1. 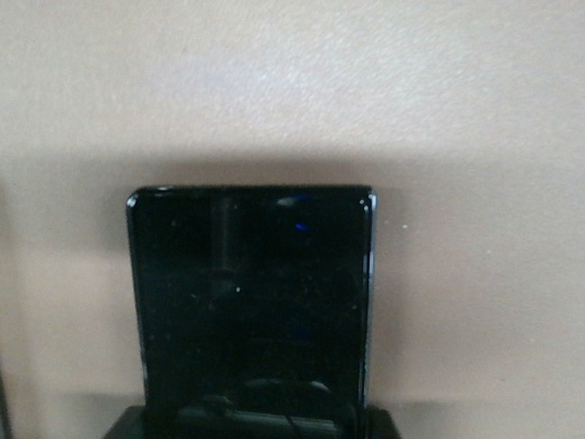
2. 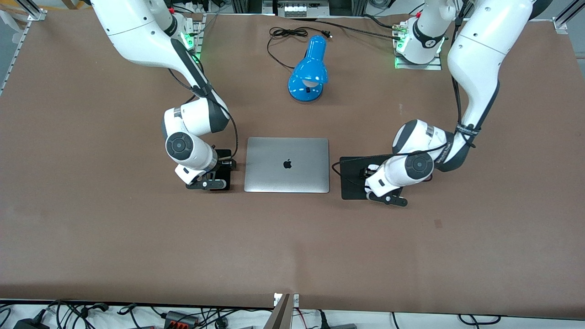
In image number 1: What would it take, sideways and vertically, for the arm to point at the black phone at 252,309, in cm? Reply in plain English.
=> I'd say 0.0 cm left and 5.3 cm up.
